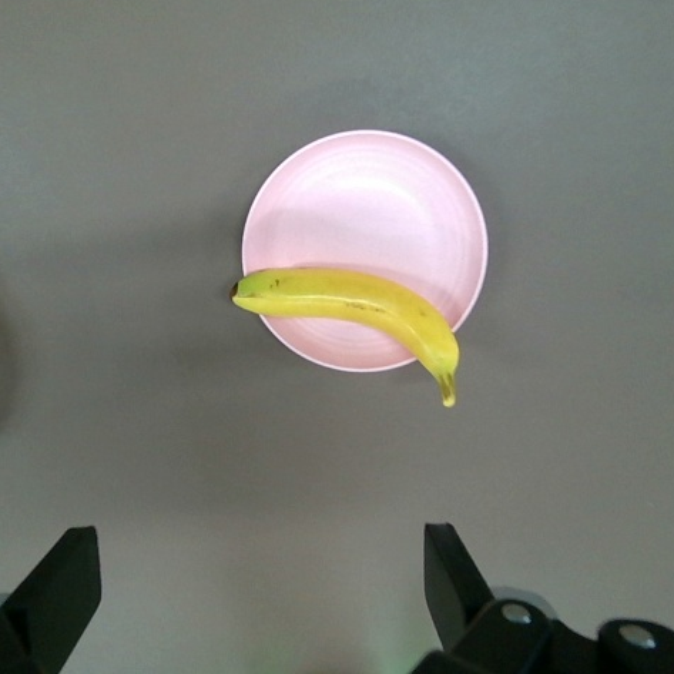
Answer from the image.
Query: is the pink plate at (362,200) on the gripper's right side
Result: yes
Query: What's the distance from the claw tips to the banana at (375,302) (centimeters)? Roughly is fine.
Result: 30
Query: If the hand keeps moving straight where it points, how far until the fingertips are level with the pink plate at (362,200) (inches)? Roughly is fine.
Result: 12
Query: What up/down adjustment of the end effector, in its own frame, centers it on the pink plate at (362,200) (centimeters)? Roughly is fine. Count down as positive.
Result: -13
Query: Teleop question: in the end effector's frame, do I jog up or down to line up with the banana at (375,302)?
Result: up
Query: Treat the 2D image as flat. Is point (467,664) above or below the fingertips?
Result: below
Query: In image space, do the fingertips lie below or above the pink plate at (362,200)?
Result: below
